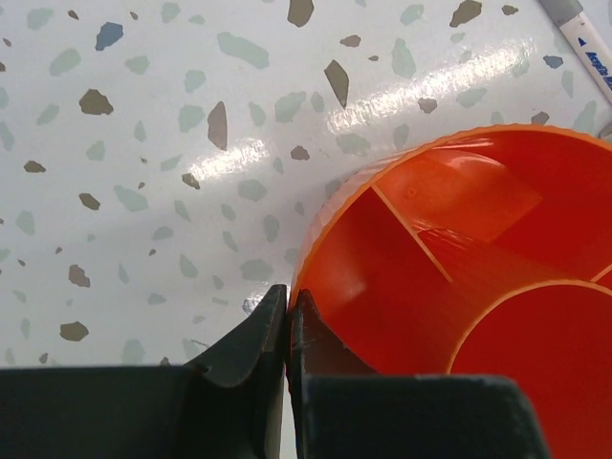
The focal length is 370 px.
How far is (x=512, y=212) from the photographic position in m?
0.179

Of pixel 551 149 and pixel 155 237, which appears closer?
pixel 551 149

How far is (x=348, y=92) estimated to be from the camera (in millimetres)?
213

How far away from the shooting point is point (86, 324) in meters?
0.244

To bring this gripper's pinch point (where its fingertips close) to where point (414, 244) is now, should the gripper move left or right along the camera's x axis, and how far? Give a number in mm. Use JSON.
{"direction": "right", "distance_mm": 49}

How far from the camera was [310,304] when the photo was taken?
0.393ft

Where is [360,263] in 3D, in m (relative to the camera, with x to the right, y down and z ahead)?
(0.023, 0.015, 0.180)

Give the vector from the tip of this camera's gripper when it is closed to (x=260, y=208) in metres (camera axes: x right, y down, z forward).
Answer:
(-0.023, -0.039, 0.079)

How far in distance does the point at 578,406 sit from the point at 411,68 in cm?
18.0

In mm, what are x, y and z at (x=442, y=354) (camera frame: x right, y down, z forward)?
(42, 39, 120)

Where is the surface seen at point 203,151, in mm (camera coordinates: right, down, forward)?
(-65, -48, 221)

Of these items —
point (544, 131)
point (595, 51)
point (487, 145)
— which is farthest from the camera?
point (595, 51)

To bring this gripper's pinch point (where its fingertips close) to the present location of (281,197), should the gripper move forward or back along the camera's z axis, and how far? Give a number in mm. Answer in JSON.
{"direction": "forward", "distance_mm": 77}

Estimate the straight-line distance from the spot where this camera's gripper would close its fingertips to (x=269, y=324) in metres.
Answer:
0.048

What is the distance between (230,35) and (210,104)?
40mm

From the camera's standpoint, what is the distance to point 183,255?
0.767ft

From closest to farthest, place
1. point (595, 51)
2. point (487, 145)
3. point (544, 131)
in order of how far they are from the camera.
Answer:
point (544, 131) < point (487, 145) < point (595, 51)

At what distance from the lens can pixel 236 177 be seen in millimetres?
224

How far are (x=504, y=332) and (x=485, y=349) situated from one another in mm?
12

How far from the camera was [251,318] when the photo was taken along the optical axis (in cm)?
10.6

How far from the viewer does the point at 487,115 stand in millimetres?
214

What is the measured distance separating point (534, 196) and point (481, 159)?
0.029 m

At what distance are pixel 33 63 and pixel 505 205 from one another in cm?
27.0

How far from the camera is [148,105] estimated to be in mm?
217

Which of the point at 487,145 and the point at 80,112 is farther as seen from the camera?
the point at 80,112

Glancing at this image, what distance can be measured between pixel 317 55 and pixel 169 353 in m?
0.209

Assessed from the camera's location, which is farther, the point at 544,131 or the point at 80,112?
the point at 80,112
